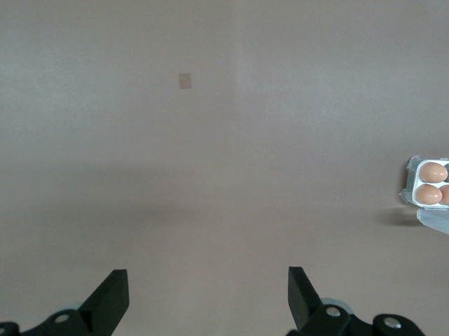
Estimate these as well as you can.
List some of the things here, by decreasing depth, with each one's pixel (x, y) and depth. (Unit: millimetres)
- clear plastic egg carton: [427, 184], 545 mm
- brown egg: [426, 194], 536 mm
- brown egg: [430, 172], 535 mm

